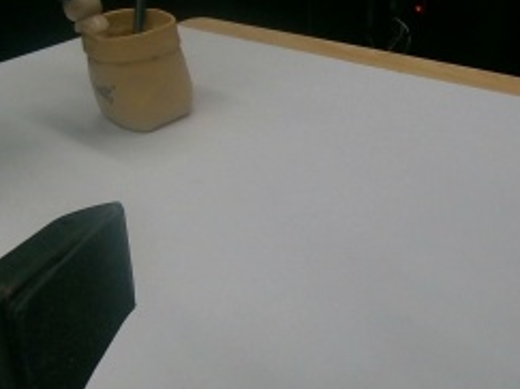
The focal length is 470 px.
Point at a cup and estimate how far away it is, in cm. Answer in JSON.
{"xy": [138, 63], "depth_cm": 33.6}
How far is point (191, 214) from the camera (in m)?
0.28
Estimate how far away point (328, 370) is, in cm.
19.0
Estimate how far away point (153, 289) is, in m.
0.23
